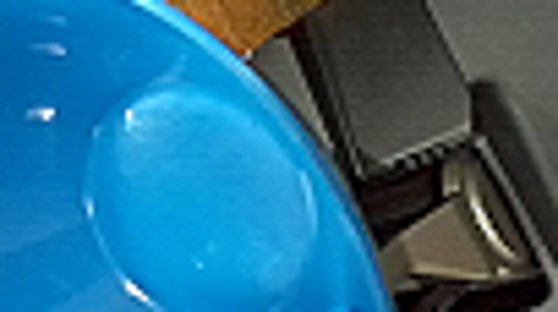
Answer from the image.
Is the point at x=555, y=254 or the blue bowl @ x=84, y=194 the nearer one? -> the blue bowl @ x=84, y=194
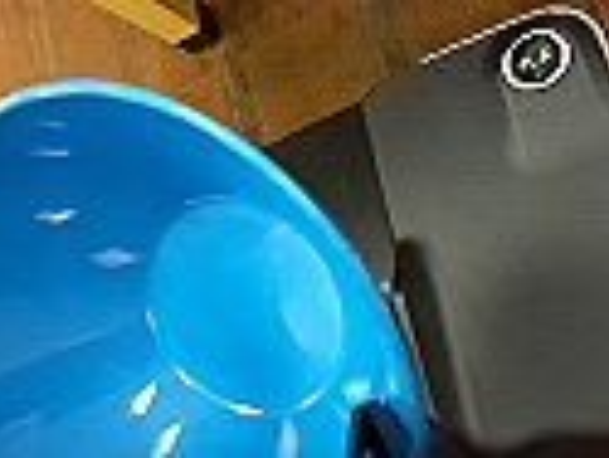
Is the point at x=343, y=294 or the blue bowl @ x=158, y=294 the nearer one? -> the point at x=343, y=294
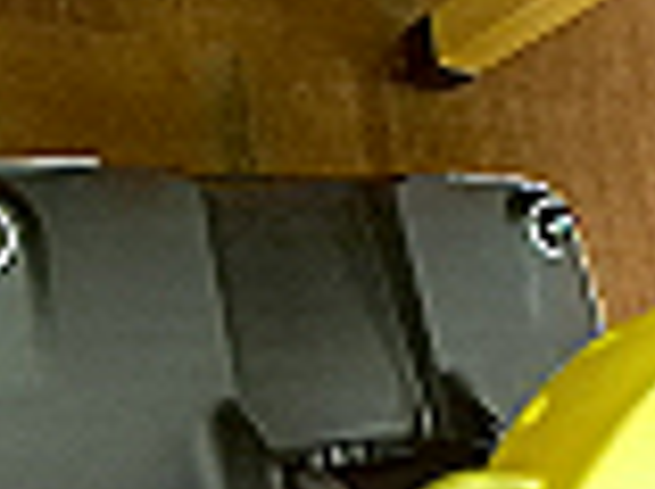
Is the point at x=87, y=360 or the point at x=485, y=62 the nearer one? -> the point at x=87, y=360
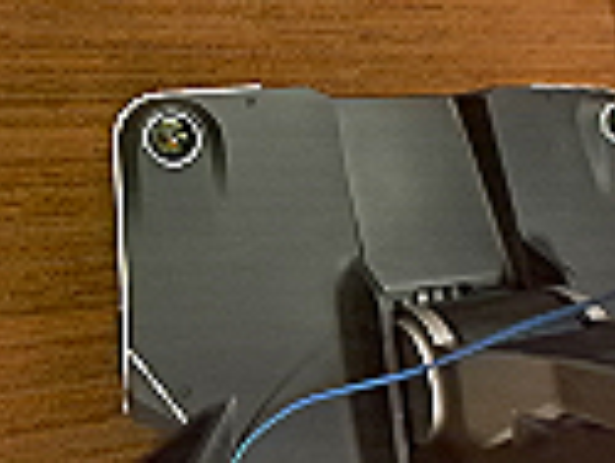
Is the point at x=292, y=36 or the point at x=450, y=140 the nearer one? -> the point at x=450, y=140
